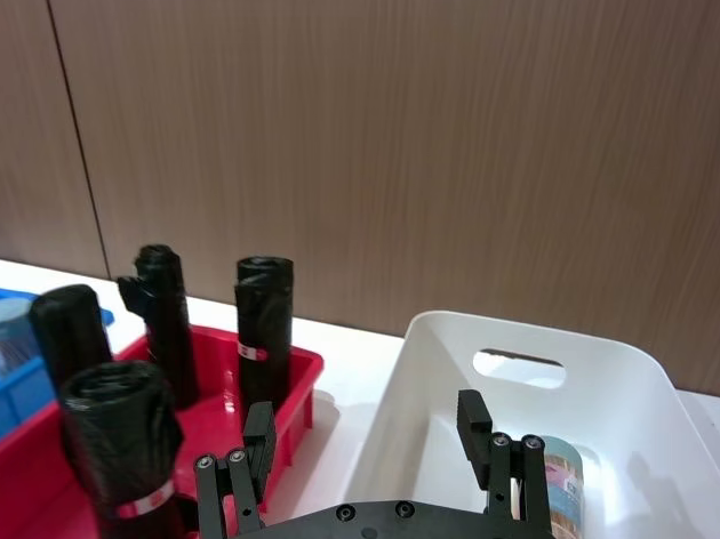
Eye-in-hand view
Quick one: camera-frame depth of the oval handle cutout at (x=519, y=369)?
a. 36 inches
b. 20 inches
b
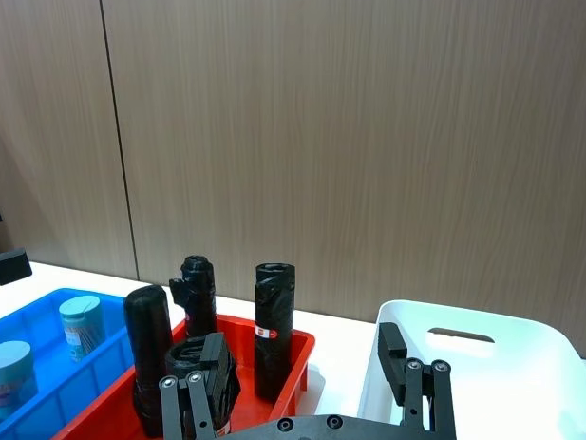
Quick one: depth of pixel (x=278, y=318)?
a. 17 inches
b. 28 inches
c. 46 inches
a
